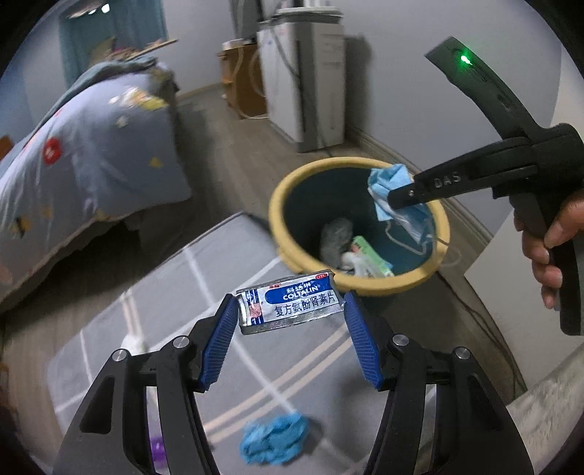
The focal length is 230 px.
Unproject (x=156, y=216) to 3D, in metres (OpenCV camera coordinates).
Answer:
(-0.387, -0.072, 0.556)

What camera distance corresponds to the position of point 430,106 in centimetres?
49.6

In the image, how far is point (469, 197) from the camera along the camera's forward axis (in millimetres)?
508

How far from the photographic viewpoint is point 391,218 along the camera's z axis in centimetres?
20.7

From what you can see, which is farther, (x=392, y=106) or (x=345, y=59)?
(x=345, y=59)

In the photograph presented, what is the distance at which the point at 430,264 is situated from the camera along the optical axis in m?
0.226

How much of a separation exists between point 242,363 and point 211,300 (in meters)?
0.089

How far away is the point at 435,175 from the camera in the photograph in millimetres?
102

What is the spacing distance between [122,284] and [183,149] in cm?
83.7

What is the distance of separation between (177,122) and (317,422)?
6.512ft

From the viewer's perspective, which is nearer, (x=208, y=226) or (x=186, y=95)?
(x=208, y=226)

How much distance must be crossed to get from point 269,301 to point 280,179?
28.36 inches

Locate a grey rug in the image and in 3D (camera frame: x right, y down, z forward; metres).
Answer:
(226, 278), at (-0.083, 0.047, 0.275)

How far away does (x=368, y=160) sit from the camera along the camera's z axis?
36.7cm

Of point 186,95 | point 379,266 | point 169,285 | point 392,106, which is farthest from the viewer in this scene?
point 186,95

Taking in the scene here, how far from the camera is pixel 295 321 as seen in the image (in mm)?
112

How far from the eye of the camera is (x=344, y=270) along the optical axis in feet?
1.442

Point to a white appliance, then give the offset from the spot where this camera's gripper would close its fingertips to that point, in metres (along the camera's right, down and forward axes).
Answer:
(310, 84), offset (0.069, -0.616, 0.557)

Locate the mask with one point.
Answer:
(381, 182)

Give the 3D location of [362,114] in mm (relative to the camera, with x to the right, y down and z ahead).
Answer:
(295, -534, 809)
